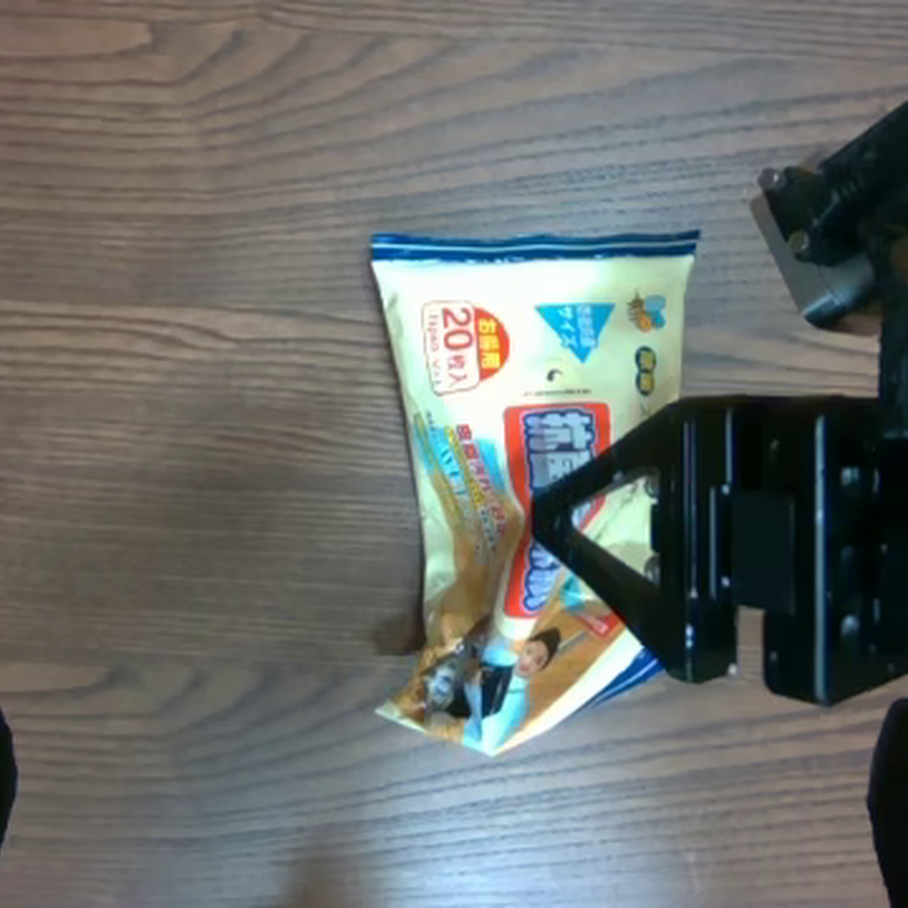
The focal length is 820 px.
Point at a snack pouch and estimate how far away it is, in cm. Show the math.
Position in the image: (533, 319)
Edge pixels: (535, 239), (539, 731)
Size in the image = √((539 - 535)² + (731 - 239)²) = 492 px
Actual size ≈ 20.0 cm
Distance from the camera = focal length · actual size / size in the image = 820 · 20.0 / 492 = 33.3 cm
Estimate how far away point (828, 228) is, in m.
0.20
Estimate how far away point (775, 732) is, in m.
0.38
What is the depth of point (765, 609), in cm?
17.7
